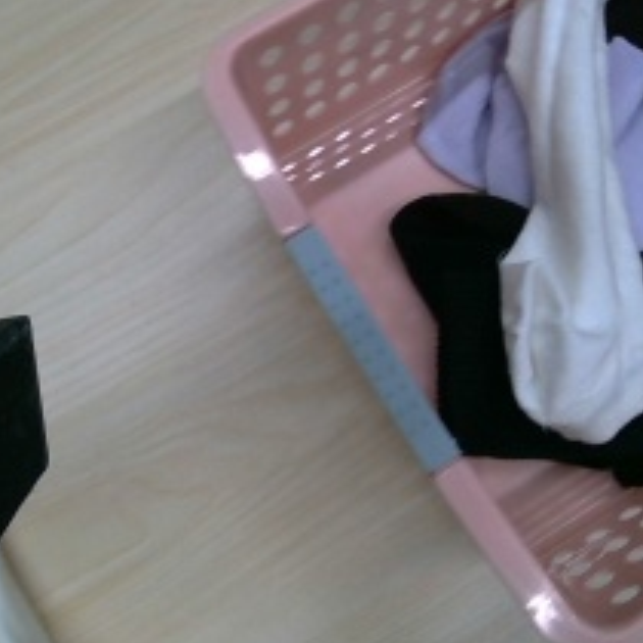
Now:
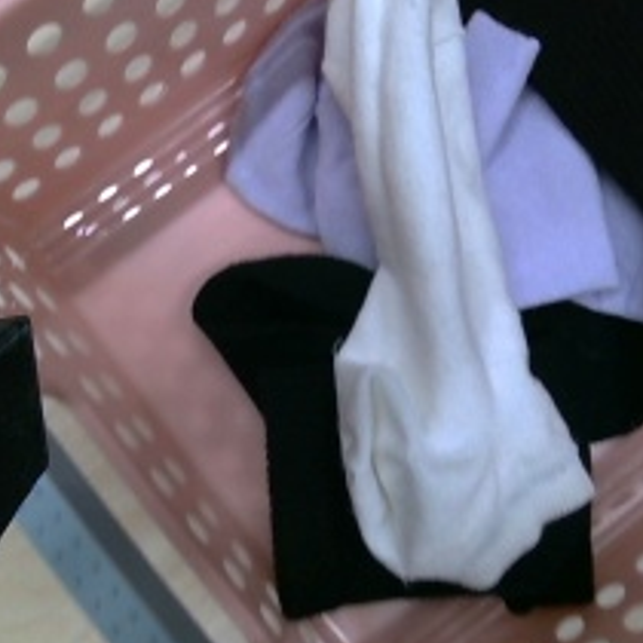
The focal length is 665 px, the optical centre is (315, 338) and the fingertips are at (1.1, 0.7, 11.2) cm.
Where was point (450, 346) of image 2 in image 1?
[594, 249]
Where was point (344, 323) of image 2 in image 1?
[507, 241]
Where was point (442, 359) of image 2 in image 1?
[587, 259]
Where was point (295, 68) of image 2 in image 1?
[479, 66]
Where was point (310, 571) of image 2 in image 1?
[471, 415]
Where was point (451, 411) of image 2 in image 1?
[591, 297]
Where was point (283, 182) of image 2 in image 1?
[462, 144]
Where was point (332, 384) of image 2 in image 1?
[496, 281]
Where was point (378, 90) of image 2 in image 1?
[554, 72]
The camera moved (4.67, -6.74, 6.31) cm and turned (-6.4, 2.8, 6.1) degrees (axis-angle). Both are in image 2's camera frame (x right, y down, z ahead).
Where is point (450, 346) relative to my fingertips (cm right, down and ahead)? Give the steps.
Same point in image 1: (594, 249)
Lens distortion: small
With the camera's turn undone = (594, 249) rotated by (6.4, -2.8, -6.1) degrees = (548, 147)
Parallax in y = 147 - 346 = -199 px
Pixels from centre = 147 - 338 = -191 px
Depth = (focal length × move down - pixels from centre × move ahead) / parallax = (665 × (-6.74) - (-191) × 6.31) / (-199) = (-4482.1 - (-1205.21)) / (-199) = -3276.89 / (-199) = 16.5 cm
Right of the camera = (x - centre x) × depth / focal length = (450 - 315) × 16.5 / 665 = 3.3 cm
Down from the camera = (y - centre y) × depth / focal length = (346 - 338) × 16.5 / 665 = 0.2 cm
Offset = (right, down, depth) - fingertips = (3.3, 0.2, 16.5) - (1.1, 0.7, 11.2) = (2.2, -0.5, 5.3) cm
Between the fingers? no
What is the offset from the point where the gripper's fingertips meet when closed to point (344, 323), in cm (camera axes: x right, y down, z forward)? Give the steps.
Same point in image 1: (507, 241)
Lens distortion: small
With the camera's turn undone = (507, 241) rotated by (6.4, -2.8, -6.1) degrees = (461, 147)
Parallax in y = 147 - 323 = -176 px
Pixels from centre = 147 - 338 = -191 px
Depth = (focal length × move down - pixels from centre × move ahead) / parallax = (665 × (-6.74) - (-191) × 6.31) / (-176) = (-4482.1 - (-1205.21)) / (-176) = -3276.89 / (-176) = 18.6 cm
Right of the camera = (x - centre x) × depth / focal length = (344 - 315) × 18.6 / 665 = 0.8 cm
Down from the camera = (y - centre y) × depth / focal length = (323 - 338) × 18.6 / 665 = -0.4 cm
Offset = (right, down, depth) - fingertips = (0.8, -0.4, 18.6) - (1.1, 0.7, 11.2) = (-0.3, -1.1, 7.4) cm
Between the fingers? no
